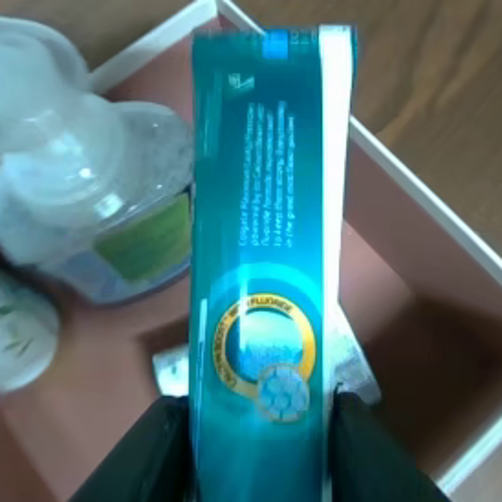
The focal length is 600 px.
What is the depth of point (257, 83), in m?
0.084
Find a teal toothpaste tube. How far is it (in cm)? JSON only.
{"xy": [273, 77], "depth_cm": 8.4}
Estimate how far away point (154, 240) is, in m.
0.223
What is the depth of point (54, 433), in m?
0.275
